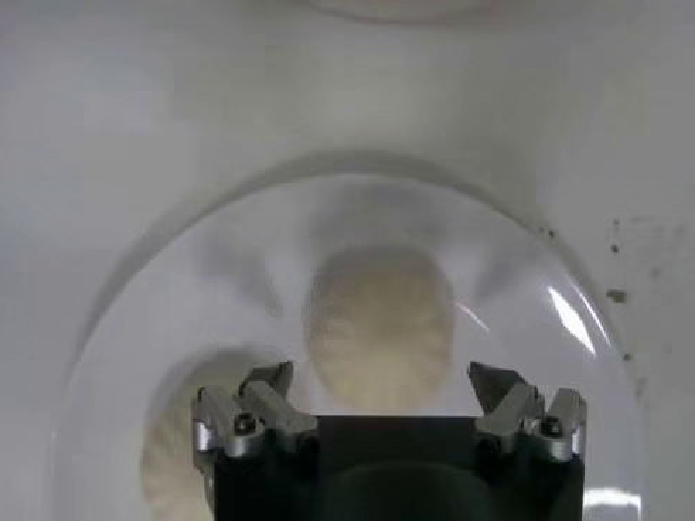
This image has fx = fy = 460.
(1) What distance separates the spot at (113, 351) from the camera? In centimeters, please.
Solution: 24.7 cm
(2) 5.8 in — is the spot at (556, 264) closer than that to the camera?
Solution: nope
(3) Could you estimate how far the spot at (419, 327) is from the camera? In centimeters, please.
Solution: 27.2 cm
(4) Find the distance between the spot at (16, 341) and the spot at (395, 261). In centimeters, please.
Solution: 21.8 cm
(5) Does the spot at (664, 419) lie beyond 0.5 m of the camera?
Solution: nope
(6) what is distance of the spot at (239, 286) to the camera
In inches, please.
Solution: 10.3 in
